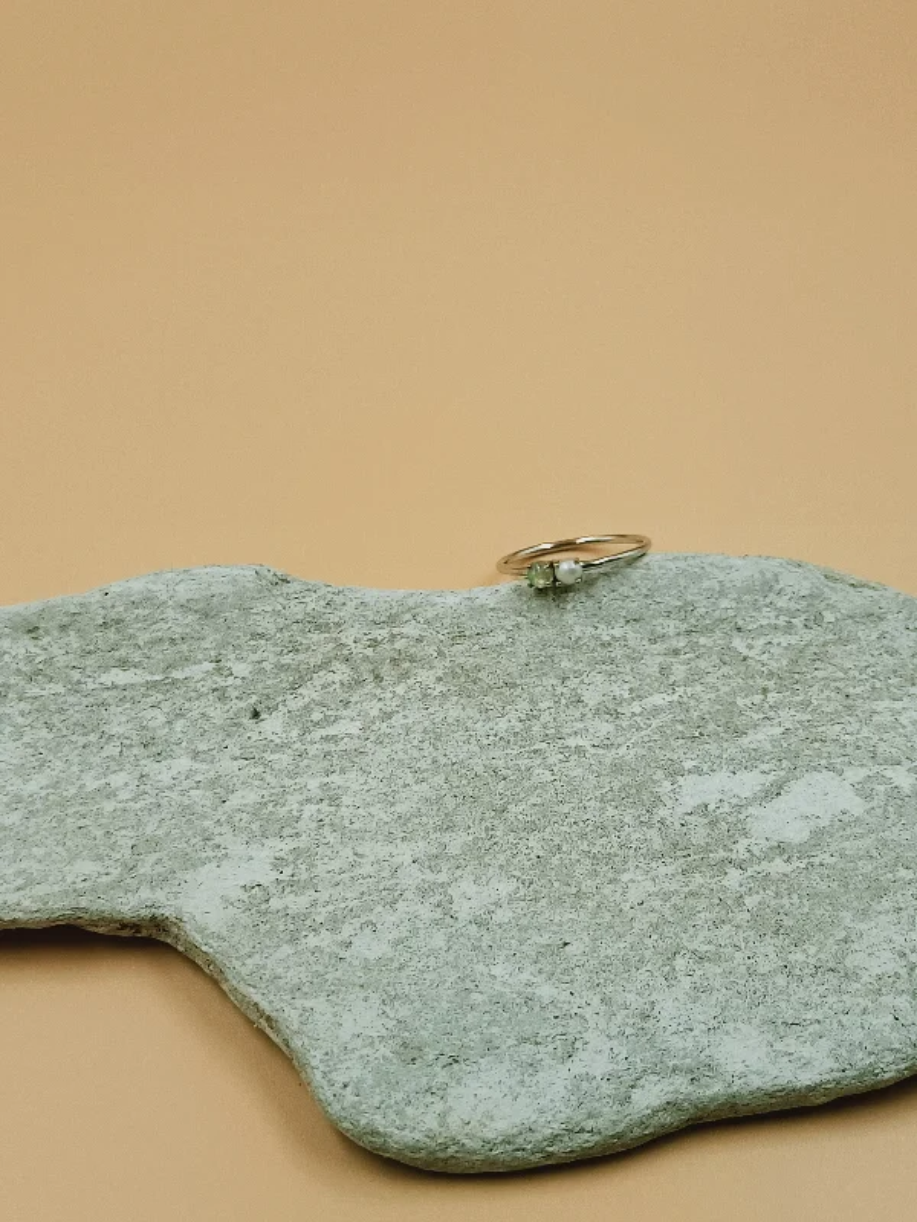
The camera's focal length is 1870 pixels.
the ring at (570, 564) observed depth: 22.8 centimeters
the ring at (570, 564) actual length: 1.9 centimeters
